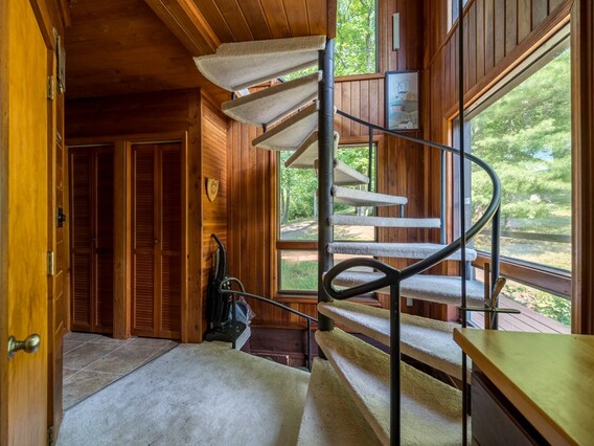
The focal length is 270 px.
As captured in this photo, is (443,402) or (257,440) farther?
(257,440)

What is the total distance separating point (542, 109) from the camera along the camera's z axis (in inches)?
60.4

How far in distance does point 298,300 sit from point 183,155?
6.55 feet

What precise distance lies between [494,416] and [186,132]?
289 cm

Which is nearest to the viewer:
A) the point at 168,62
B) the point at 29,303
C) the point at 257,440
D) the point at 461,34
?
the point at 461,34

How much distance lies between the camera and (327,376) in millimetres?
1673

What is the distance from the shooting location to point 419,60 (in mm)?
3104

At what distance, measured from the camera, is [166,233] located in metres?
2.76

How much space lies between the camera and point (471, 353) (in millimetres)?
553

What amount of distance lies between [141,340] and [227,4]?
9.57ft

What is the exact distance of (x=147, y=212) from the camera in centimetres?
277

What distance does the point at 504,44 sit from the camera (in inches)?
68.3

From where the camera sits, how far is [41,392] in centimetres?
108

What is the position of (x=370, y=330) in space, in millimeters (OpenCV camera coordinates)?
(368, 539, 1390)

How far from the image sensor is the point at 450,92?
253cm

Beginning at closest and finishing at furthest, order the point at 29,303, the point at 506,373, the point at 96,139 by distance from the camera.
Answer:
the point at 506,373, the point at 29,303, the point at 96,139

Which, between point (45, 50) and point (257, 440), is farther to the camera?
point (257, 440)

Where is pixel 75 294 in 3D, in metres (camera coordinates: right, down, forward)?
(-2.37, 0.76, 2.82)

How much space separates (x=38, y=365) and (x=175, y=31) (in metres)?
1.93

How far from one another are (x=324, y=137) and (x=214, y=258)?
1.82m

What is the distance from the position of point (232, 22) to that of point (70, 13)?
41.3 inches

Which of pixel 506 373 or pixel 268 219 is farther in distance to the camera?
pixel 268 219

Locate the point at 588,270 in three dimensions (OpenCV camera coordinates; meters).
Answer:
(1.13, 0.19, 1.11)
